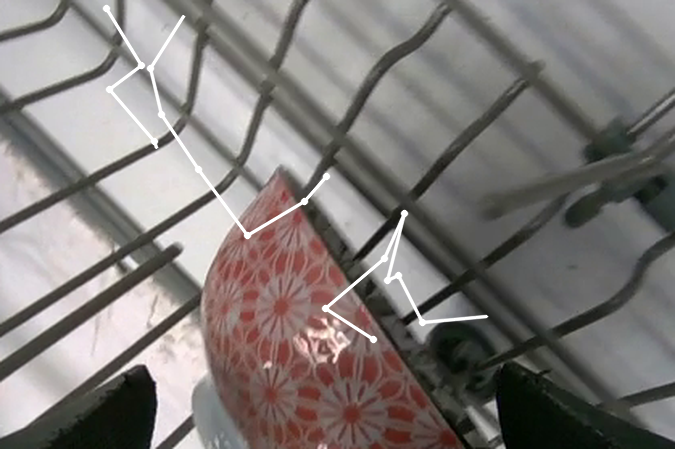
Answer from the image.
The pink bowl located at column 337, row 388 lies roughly 1.1 inches from the fingertips.
